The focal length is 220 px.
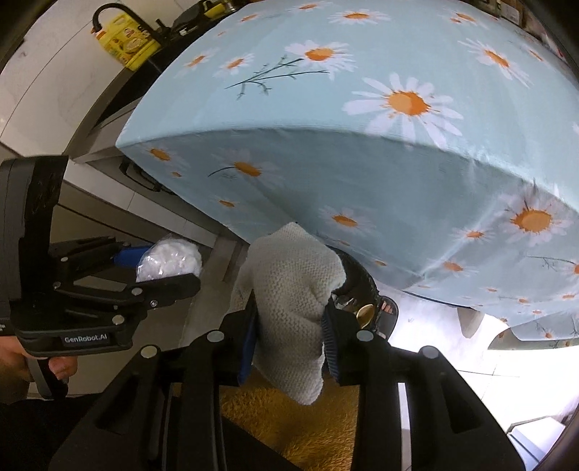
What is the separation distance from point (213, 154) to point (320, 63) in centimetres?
10.3

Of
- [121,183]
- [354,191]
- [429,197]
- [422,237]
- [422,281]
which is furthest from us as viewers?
[121,183]

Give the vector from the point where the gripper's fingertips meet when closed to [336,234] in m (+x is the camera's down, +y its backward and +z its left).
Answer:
(-0.044, -0.125, -0.056)

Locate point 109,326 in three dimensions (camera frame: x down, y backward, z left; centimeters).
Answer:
(4.2, -7.7, 8.6)

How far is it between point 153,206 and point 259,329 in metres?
0.847

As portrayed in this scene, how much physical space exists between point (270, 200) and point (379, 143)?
153 millimetres

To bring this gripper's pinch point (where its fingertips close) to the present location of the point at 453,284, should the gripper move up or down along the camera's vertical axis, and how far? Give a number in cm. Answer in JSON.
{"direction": "down", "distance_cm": 2.5}

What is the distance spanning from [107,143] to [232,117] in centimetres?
26.2

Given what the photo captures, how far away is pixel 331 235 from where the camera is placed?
26.8 centimetres

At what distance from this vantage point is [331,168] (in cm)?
12.2

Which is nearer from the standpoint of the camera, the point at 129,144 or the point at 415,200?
the point at 415,200

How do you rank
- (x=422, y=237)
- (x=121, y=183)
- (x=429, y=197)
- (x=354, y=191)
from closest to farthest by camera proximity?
(x=429, y=197) < (x=354, y=191) < (x=422, y=237) < (x=121, y=183)

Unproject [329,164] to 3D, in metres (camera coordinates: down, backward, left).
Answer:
(-0.043, -0.118, -0.024)

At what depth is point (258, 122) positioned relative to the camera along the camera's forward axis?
10.5cm

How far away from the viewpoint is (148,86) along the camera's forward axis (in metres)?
0.469

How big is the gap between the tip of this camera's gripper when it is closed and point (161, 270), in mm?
92

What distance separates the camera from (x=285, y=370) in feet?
0.298

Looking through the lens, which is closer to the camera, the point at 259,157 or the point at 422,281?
the point at 259,157

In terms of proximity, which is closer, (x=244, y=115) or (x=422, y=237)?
(x=244, y=115)

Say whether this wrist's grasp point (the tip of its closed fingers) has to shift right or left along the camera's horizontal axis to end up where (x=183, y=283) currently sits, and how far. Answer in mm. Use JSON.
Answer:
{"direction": "left", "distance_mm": 72}

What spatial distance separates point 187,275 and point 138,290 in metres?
0.038

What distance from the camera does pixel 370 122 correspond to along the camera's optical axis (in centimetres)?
8.1

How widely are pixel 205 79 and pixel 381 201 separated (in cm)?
17.7

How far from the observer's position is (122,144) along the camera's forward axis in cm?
18.4

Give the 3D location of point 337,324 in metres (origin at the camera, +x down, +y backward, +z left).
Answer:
(0.034, -0.085, -0.021)

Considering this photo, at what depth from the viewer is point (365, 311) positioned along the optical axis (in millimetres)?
364

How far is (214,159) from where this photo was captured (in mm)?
167
